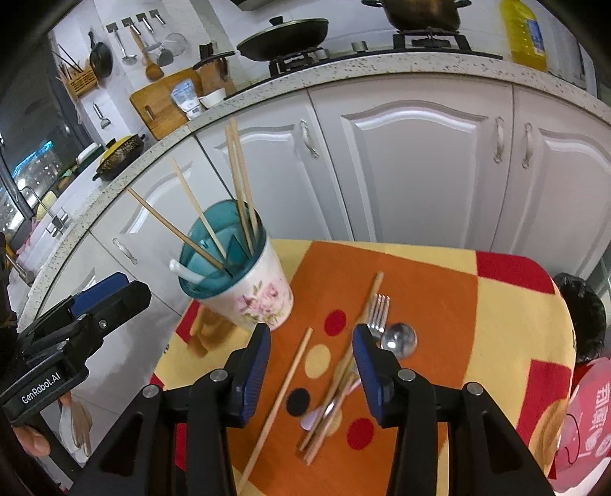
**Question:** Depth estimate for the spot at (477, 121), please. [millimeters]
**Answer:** 304

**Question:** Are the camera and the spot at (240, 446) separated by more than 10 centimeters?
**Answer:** Yes.

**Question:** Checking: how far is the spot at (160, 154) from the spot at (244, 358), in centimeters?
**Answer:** 72.5

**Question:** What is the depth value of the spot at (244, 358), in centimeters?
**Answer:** 9.0

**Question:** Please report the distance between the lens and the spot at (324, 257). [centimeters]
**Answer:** 36.0

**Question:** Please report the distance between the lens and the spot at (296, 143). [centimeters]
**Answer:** 55.5

